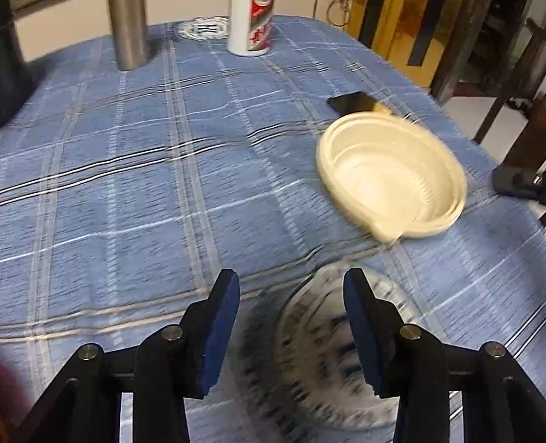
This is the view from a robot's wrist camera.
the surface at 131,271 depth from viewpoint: 21.6 centimetres
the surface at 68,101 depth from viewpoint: 34.8 centimetres
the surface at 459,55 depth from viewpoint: 130.3 centimetres
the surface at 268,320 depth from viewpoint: 20.5 centimetres
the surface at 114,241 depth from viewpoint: 22.9 centimetres
